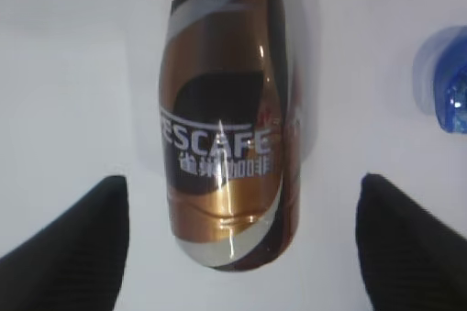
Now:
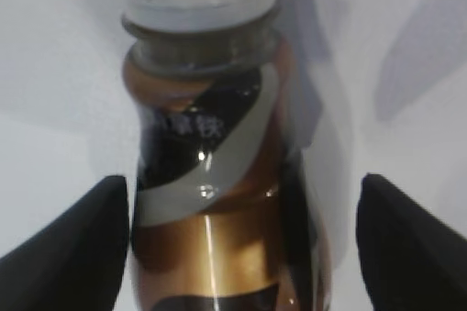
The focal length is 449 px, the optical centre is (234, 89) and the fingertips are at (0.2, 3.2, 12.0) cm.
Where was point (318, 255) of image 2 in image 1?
[293, 69]
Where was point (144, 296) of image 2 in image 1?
[172, 87]
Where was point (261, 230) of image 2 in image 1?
[255, 28]
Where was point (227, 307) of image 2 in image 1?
[229, 83]
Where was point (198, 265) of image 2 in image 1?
[213, 49]
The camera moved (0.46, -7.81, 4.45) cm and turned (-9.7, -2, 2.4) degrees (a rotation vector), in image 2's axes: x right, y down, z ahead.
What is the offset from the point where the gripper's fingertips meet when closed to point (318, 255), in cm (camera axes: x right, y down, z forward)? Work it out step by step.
In image 1: (293, 69)
Lens distortion: small
Without the rotation = (293, 69) rotated by (9.7, 2, -2.4) degrees = (308, -12)
Shift in y = -12 − 255 = -267 px
Pixels from centre = -12 − 89 = -101 px
Depth = (focal length × move down − pixels from centre × move ahead) ÷ shift = (449 × (-7.81) − (-101) × 4.45) ÷ (-267) = (-3506.69 − (-449.45)) ÷ (-267) = -3057.24 ÷ (-267) = 11.5 cm
Right of the camera = (x − centre x) × depth ÷ focal length = (318 − 234) × 11.5 ÷ 449 = 2.2 cm
Down from the camera = (y − centre y) × depth ÷ focal length = (255 − 89) × 11.5 ÷ 449 = 4.3 cm
From the fingertips = (right, down, depth) − fingertips = (2.2, 4.3, 11.5) − (0.2, 3.2, 12.0) = (2.0, 1.1, -0.5) cm
If I closed now, would that point be between the fingertips? yes
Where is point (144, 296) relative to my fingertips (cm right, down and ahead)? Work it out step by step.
In image 1: (172, 87)
Lens distortion: small
Without the rotation = (172, 87) rotated by (9.7, 2, -2.4) degrees = (186, 13)
Shift in y = 13 − 296 = -283 px
Pixels from centre = 13 − 89 = -76 px
Depth = (focal length × move down − pixels from centre × move ahead) ÷ shift = (449 × (-7.81) − (-76) × 4.45) ÷ (-283) = (-3506.69 − (-338.2)) ÷ (-283) = -3168.49 ÷ (-283) = 11.2 cm
Right of the camera = (x − centre x) × depth ÷ focal length = (144 − 234) × 11.2 ÷ 449 = -2.2 cm
Down from the camera = (y − centre y) × depth ÷ focal length = (296 − 89) × 11.2 ÷ 449 = 5.2 cm
From the fingertips = (right, down, depth) − fingertips = (-2.2, 5.2, 11.2) − (0.2, 3.2, 12.0) = (-2.4, 2.0, -0.8) cm
If I closed now, would that point be between the fingertips? maybe
